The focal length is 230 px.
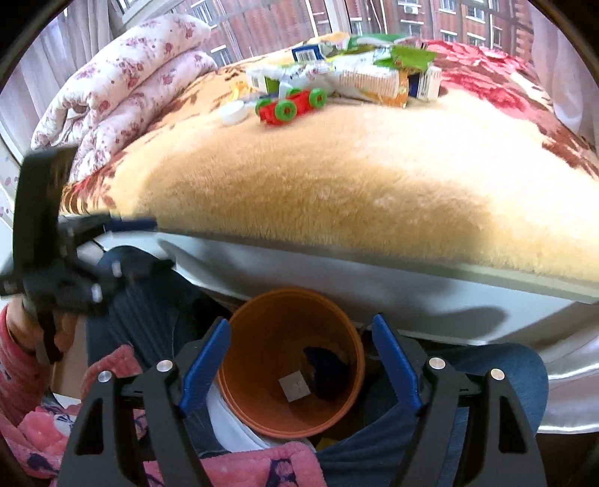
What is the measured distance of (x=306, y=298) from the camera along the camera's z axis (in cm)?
36.9

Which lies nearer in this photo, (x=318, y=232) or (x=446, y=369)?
(x=446, y=369)

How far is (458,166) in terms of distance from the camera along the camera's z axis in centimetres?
11.6

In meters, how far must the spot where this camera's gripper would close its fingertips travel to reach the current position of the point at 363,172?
0.10

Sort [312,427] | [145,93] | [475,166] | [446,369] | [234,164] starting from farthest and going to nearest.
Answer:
[145,93]
[312,427]
[234,164]
[475,166]
[446,369]

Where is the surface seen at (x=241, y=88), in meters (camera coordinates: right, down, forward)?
(-0.111, -0.314, 0.324)

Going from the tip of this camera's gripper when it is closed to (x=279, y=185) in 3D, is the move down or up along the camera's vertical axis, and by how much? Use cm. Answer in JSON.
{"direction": "up", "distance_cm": 8.7}

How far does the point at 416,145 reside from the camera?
5.18 inches

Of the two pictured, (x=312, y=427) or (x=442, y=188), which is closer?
(x=442, y=188)

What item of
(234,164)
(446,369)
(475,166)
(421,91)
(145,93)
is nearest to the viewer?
(446,369)

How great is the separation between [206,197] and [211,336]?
0.427 ft

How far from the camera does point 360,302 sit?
35.6 centimetres

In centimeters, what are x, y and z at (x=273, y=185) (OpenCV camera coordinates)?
(-1.9, -5.1, 15.2)

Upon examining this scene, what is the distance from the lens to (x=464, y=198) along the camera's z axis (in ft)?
0.36

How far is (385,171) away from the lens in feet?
0.42

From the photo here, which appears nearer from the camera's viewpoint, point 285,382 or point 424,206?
point 424,206

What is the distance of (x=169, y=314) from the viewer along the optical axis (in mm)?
307

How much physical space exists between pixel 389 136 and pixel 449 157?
0.153 ft

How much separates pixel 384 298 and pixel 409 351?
242 mm

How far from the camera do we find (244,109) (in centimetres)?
21.7

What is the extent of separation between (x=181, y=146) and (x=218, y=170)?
111 mm

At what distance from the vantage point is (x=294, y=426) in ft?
1.01

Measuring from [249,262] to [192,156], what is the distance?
0.18m

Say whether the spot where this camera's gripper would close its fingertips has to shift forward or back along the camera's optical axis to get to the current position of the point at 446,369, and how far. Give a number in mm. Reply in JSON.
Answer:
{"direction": "back", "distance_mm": 65}

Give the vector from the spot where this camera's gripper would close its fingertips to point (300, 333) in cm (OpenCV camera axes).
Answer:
(-0.5, 13.0, 37.4)

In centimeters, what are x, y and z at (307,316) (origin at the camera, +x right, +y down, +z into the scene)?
(1.1, 11.1, 44.2)

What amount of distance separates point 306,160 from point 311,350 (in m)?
0.45
